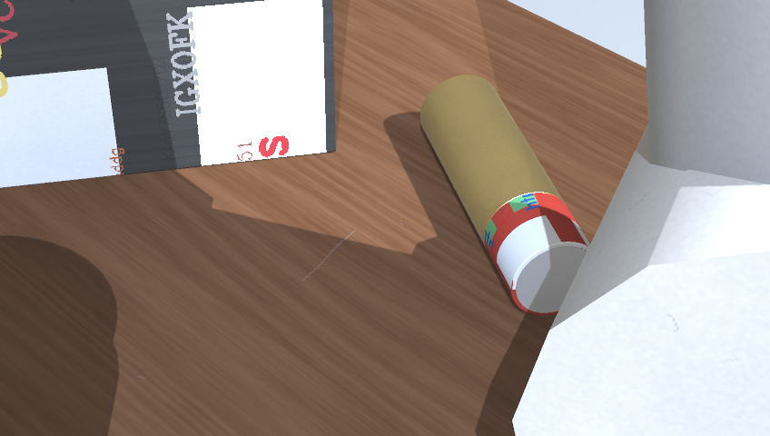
Query: Tell me how far into the scene the battery at (505, 193) sits, measured from the camera.
Result: 0.340 metres.
Query: Calculate the distance from point (646, 217) to the battery at (505, 193).
Result: 0.179 metres.
Query: What is the distance between the camera and point (218, 104)?
Result: 0.369 metres.
